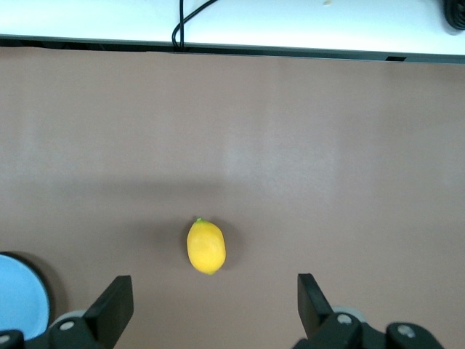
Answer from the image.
Q: is the gripper right of the lemon at (206, 246)
Return a boolean.
A: True
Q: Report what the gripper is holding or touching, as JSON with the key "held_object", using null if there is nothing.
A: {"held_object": null}
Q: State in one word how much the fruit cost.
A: Unknown
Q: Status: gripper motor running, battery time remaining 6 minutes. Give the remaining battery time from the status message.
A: 6 minutes
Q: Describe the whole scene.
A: A yellow lemon sits by itself on a plain, light brown surface. Two dark gripper fingers reach in from the bottom, and part of a round blue object shows at the lower left. Along the top is a bright, pale strip with black cables on it.
